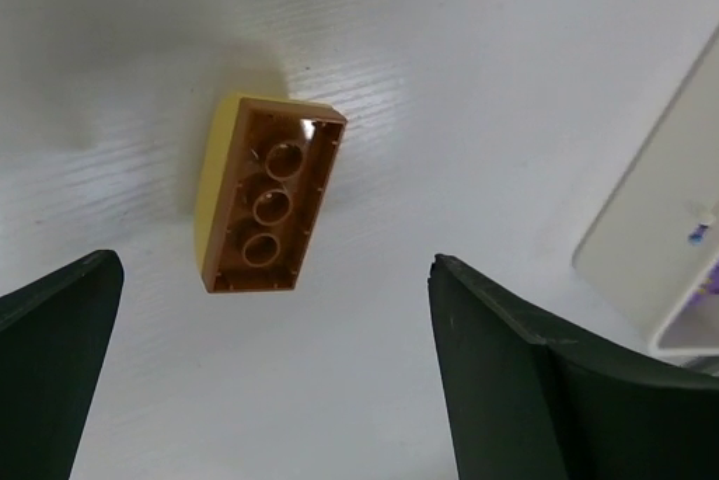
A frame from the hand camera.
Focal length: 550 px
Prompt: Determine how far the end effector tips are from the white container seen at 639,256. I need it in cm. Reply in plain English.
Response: The distance separating the white container seen at 639,256 from the fingertips is 22.0 cm.

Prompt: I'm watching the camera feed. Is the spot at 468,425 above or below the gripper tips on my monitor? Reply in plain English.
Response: The spot at 468,425 appears below the gripper tips in the image.

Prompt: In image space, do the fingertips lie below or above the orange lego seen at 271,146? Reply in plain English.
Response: In the frame, the fingertips are below the orange lego seen at 271,146.

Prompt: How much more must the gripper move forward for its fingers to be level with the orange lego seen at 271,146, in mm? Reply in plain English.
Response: The gripper's remaining advance to be level with the orange lego seen at 271,146 is 33 mm.

